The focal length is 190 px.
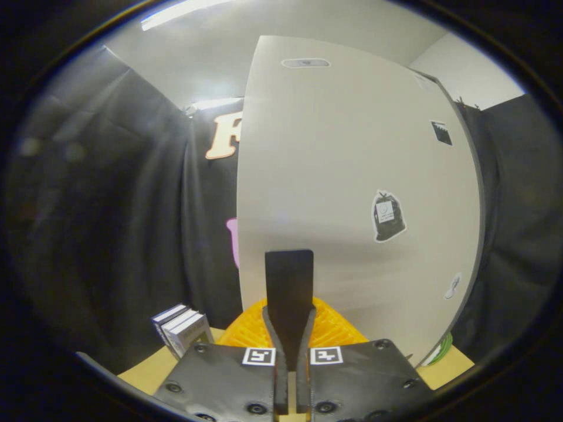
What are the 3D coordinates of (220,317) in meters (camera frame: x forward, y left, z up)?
(0.701, 0.283, -0.541)

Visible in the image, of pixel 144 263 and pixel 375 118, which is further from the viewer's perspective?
pixel 144 263

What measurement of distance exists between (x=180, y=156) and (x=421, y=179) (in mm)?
966

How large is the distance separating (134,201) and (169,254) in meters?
0.31

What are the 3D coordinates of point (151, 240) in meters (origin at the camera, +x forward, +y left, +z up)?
(0.631, 0.523, -0.127)

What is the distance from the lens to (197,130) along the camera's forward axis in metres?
0.87

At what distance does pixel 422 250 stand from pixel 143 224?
814 millimetres

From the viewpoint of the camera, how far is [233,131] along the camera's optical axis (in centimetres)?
80.1

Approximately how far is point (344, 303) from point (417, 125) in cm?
22.8

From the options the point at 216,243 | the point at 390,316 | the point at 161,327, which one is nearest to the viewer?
the point at 390,316

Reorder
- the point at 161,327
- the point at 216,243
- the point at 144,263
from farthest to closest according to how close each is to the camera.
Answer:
the point at 216,243 > the point at 144,263 > the point at 161,327

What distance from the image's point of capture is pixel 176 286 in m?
0.71

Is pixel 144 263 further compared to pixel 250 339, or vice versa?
pixel 144 263

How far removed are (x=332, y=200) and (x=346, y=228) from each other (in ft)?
0.10

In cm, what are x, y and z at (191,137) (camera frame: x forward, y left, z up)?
(86.9, 47.9, 44.8)

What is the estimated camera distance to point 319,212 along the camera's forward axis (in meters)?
0.15

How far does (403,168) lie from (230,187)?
2.326 feet

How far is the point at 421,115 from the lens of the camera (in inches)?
6.25

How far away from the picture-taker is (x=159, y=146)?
67.9 cm

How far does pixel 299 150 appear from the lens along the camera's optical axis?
6.03 inches

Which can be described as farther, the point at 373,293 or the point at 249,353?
the point at 373,293

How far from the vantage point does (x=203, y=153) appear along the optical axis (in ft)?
2.74

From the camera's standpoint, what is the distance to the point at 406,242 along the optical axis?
146 millimetres
